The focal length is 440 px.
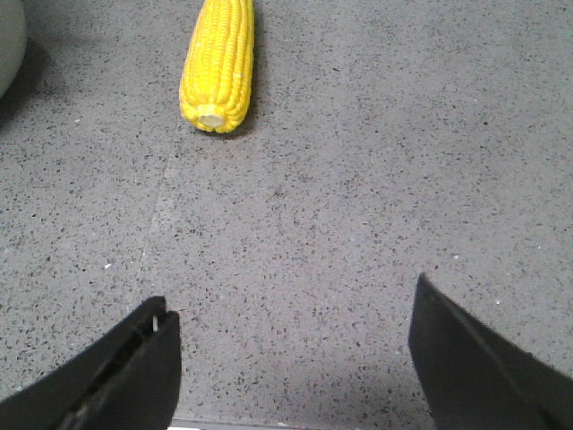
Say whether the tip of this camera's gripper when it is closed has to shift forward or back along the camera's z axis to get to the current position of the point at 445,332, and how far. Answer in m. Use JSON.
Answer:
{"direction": "back", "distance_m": 0.023}

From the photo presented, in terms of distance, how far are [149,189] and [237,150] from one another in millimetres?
70

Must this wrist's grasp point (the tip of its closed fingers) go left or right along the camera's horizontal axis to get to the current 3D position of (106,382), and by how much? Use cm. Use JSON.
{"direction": "left", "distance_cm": 3.4}

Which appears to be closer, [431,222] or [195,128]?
[431,222]

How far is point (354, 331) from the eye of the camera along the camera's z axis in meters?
0.256

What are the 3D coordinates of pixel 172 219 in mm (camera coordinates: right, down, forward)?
(-76, 10, 300)

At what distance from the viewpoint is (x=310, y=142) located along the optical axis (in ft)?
1.096

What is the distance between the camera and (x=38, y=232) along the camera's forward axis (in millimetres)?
297

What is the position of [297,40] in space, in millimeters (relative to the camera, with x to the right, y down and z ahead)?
(13, -148, 399)

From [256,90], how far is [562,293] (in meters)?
0.260

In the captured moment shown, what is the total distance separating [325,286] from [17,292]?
0.190 meters

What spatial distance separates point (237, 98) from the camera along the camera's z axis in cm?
31.3

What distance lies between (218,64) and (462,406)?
28.1 centimetres

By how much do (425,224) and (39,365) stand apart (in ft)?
0.813

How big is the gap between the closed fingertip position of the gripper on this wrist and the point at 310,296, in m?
0.154

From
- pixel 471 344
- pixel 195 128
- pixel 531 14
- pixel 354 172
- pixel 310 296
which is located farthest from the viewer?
pixel 531 14

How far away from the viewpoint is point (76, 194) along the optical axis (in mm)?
312

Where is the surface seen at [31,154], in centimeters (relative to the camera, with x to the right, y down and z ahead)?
(-18.8, -3.7, 33.3)

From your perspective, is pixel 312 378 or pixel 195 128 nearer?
pixel 312 378

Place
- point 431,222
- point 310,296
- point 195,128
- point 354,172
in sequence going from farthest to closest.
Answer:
point 195,128 → point 354,172 → point 431,222 → point 310,296

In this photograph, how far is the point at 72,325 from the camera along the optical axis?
262 mm

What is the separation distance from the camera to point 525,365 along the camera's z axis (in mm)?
77

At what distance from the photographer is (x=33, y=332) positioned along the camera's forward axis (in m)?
0.260

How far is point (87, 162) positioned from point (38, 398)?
28.4 centimetres

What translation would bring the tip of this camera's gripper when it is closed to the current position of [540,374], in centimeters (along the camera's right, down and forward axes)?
(3.9, -0.4, -4.3)

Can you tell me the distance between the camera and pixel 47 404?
2.71 inches
